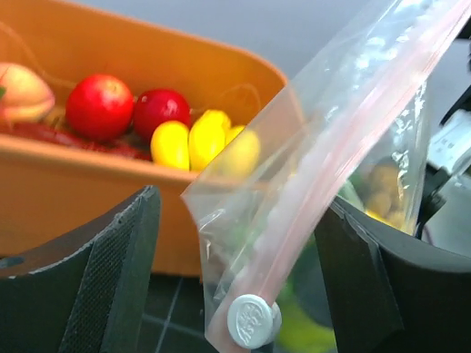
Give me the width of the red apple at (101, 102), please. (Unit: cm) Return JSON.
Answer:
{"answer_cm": 7.6}
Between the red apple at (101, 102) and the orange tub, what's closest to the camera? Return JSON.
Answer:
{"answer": "orange tub"}
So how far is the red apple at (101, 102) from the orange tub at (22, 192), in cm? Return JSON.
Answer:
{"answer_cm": 19.1}
